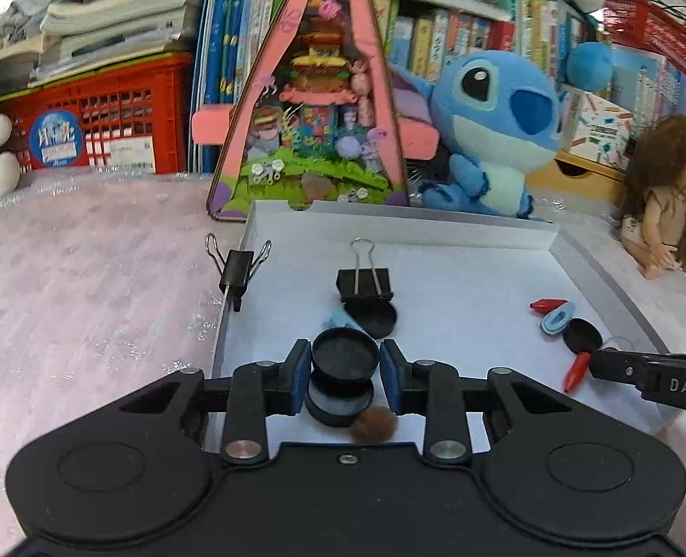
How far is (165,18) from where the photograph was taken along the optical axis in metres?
0.24

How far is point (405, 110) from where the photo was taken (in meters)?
0.31

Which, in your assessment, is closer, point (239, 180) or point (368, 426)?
point (368, 426)

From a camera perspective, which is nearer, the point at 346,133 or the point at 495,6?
the point at 346,133

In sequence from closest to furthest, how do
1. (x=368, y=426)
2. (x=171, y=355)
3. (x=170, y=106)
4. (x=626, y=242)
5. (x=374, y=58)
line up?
(x=368, y=426), (x=171, y=355), (x=374, y=58), (x=170, y=106), (x=626, y=242)

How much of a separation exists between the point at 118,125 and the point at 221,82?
5.14 inches

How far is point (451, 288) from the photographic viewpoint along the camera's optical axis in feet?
0.83

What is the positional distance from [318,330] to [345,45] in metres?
0.21

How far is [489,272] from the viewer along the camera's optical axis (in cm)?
27.7

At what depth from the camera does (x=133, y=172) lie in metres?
0.33

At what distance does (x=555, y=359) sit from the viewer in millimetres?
207

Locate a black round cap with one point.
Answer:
[345,354]

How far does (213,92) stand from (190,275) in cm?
22.3

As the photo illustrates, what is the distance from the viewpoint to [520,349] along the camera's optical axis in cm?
21.1

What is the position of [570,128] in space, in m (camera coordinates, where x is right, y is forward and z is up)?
(0.316, 0.376, 0.205)

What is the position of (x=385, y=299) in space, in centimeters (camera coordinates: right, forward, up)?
(2.7, 21.9, -1.3)

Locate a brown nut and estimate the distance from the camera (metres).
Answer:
(373, 425), 0.144 metres

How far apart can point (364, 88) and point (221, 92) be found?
0.572 feet

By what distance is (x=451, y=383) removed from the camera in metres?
0.09
